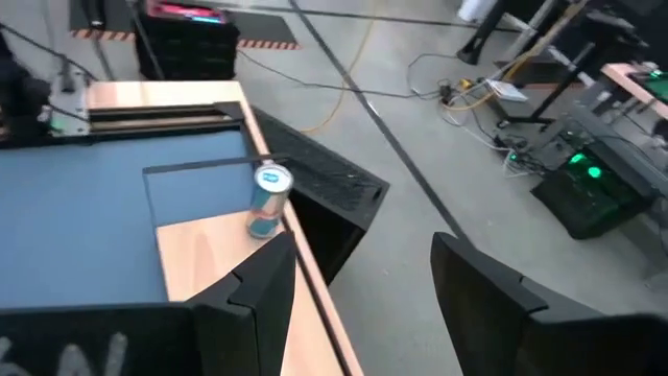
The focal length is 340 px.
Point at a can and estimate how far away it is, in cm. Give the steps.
Pixel: (275, 179)
Opposite edges: (253, 198), (284, 203)
Size in pixels = √((284 − 253)² + (203 − 198)²) = 31 px
True size ≈ 4.5 cm
Distance from the camera = focal length × true size ÷ size in pixels = 340 × 4.5 ÷ 31 = 49.4 cm
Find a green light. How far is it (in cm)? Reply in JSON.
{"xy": [595, 171], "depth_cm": 215.6}
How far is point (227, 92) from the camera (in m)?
0.824
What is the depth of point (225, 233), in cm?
55.4
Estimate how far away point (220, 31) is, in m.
1.832
